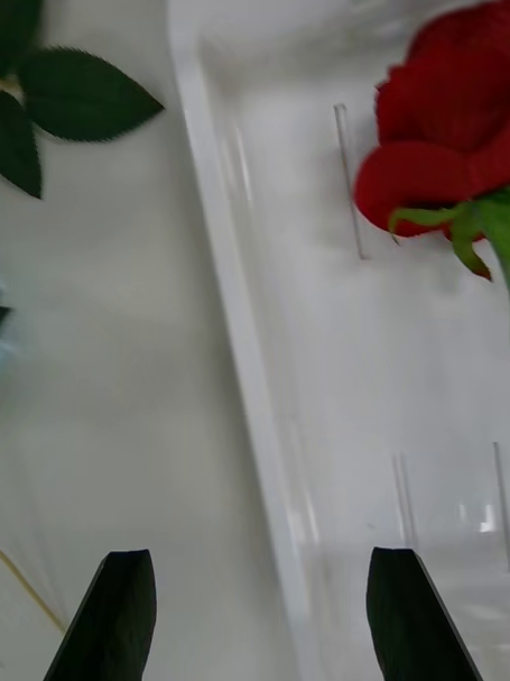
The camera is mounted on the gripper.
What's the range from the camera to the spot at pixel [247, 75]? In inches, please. Approximately 9 inches
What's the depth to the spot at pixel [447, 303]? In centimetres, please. Approximately 22 centimetres
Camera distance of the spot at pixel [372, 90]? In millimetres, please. Approximately 214 millimetres
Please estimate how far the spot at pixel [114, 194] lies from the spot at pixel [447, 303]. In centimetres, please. Approximately 19 centimetres
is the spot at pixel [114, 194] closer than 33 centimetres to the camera Yep
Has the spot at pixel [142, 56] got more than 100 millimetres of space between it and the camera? Yep
